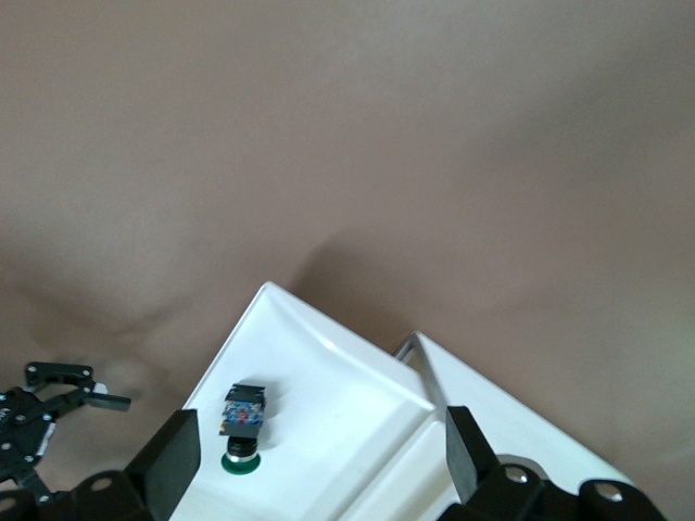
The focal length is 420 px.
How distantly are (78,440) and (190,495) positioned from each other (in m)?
0.187

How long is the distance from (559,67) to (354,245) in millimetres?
274

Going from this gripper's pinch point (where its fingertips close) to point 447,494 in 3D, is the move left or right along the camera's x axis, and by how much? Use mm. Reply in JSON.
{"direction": "right", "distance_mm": 93}

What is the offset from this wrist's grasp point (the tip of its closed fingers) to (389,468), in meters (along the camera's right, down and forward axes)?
(0.044, 0.116, 0.192)

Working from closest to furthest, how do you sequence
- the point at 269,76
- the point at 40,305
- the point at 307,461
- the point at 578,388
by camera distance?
the point at 269,76 → the point at 307,461 → the point at 40,305 → the point at 578,388

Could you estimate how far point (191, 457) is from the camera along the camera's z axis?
0.142 meters

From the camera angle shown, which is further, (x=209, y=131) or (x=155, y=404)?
(x=155, y=404)

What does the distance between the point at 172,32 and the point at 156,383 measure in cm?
38.4

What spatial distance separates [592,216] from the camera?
0.459 meters

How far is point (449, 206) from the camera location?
1.481ft

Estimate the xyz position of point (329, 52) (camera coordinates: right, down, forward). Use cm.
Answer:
(-2.0, -20.3, 40.5)

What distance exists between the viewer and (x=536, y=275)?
0.476m

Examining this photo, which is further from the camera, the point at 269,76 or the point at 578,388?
the point at 578,388

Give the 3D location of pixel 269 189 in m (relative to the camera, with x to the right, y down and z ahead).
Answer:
(-0.084, -0.076, 0.440)

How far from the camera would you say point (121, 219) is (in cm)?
44.4

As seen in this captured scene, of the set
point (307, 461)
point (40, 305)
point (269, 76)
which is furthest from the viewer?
point (40, 305)

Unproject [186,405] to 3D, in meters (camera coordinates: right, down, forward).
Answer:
(-0.159, 0.139, 0.405)

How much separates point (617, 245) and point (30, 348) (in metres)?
0.682

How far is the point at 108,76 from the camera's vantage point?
15.94 inches

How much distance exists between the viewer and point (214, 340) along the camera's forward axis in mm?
485

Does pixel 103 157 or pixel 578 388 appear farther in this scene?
pixel 578 388

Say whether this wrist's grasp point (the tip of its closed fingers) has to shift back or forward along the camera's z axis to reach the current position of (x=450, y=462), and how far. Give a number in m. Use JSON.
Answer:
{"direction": "back", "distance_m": 0.020}

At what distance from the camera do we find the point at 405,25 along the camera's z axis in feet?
1.315

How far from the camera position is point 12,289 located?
0.463 metres

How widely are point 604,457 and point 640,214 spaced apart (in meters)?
0.323

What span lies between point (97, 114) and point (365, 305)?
33.9 centimetres

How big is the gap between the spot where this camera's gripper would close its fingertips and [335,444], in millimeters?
296
